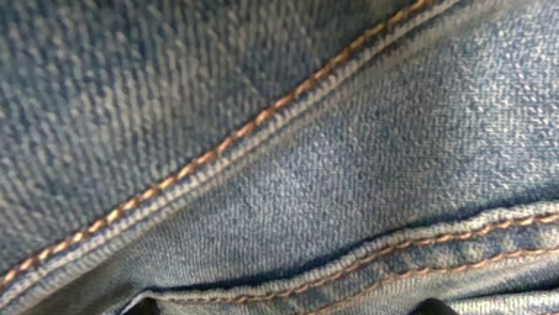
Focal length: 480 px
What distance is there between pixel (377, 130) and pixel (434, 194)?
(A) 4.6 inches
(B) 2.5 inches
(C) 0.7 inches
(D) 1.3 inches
(C)
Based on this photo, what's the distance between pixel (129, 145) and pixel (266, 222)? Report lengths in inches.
1.1 inches.
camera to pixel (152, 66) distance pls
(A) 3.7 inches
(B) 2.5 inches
(B)
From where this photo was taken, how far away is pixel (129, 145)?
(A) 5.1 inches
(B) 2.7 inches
(B)
